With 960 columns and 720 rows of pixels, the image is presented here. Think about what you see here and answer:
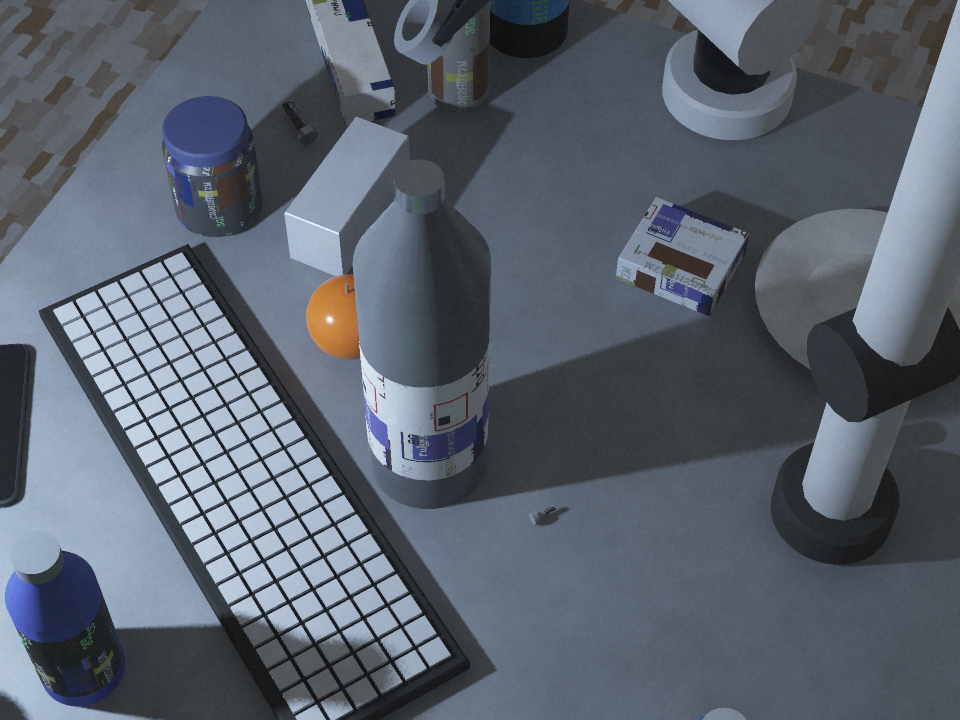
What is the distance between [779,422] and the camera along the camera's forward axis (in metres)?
1.29

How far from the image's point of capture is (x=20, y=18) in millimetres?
2491

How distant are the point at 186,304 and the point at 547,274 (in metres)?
0.29

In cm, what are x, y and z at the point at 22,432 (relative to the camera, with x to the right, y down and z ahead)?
(-34.2, 5.4, 127.1)

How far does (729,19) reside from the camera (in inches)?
53.47

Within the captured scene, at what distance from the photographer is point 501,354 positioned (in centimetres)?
132.4

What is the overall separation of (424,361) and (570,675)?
0.25 m

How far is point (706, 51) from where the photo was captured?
1.42 meters

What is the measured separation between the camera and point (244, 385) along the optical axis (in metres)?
1.29

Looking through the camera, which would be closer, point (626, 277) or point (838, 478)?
point (838, 478)

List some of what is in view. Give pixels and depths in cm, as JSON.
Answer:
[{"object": "keyboard", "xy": [252, 497], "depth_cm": 122.7}, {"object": "bolt", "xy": [300, 124], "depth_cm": 145.0}]

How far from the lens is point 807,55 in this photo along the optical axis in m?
2.46

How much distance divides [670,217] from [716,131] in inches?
4.72

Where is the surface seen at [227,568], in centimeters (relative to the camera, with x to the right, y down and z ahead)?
(-17.7, 14.6, 119.3)

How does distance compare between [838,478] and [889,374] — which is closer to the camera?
[889,374]

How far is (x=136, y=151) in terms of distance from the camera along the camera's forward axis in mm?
1447

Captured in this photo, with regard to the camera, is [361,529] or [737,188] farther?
[737,188]

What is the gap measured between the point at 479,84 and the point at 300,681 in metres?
0.56
